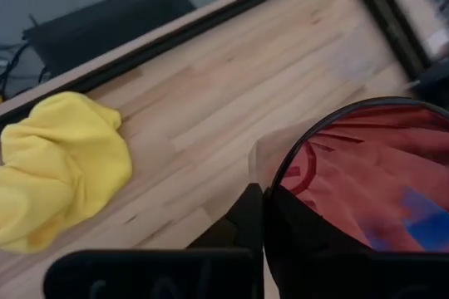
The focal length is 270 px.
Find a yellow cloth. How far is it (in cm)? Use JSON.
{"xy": [51, 169], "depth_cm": 35.2}
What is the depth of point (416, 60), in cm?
59.3
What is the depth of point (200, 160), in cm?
45.1
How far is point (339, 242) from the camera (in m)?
0.061
